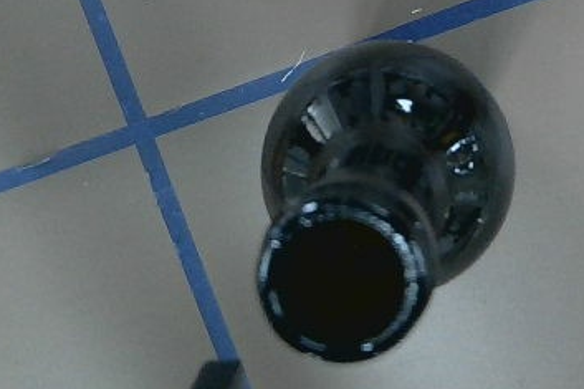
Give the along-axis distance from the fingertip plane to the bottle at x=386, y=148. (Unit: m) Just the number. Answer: 0.034
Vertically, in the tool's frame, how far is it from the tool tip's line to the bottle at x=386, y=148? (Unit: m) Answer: 0.044 up
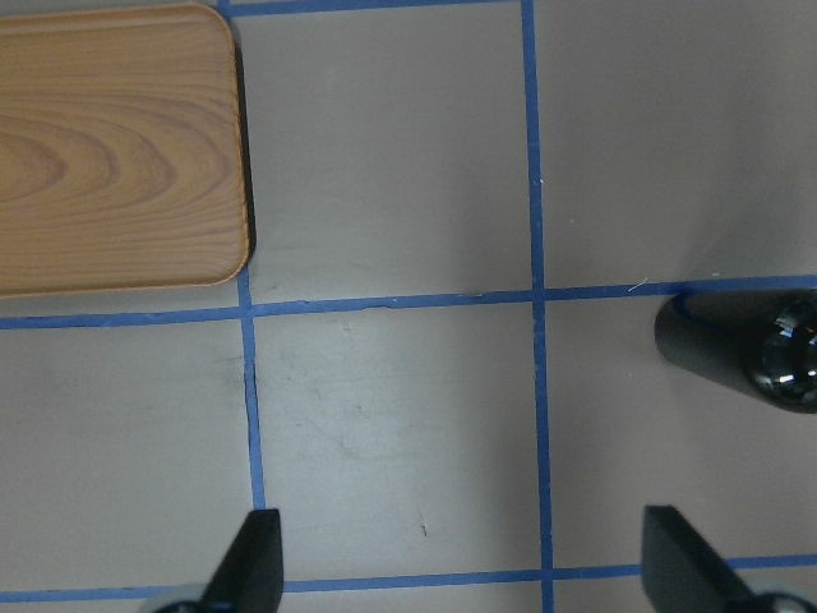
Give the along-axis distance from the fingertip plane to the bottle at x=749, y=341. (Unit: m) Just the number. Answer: 0.192
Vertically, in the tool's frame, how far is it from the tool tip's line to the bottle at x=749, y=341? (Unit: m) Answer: 0.018 up
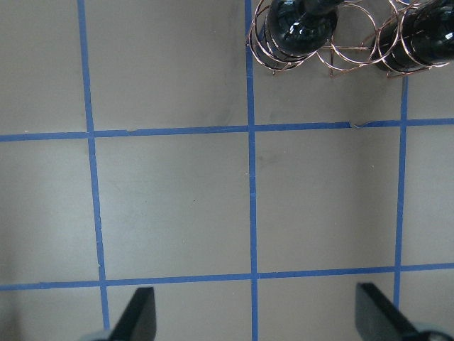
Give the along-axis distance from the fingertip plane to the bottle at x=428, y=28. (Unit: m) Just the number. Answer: 0.212
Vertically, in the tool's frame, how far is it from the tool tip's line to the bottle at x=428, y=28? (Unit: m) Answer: 0.194 up
